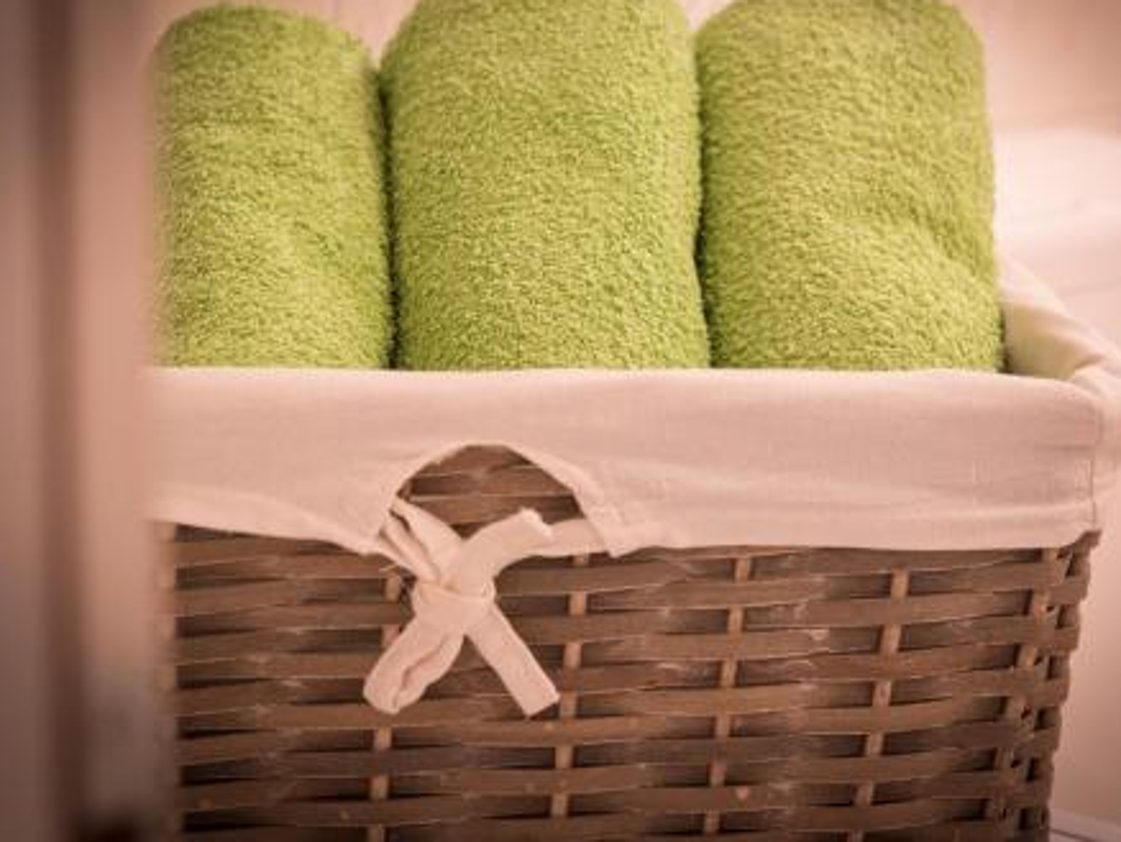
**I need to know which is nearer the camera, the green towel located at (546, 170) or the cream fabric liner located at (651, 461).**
cream fabric liner

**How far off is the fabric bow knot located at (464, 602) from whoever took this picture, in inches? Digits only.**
29.1

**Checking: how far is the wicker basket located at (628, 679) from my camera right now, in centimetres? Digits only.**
77.4

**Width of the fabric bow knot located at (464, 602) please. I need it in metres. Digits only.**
0.074

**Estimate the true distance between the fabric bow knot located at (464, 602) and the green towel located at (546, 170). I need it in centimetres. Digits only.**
19.6

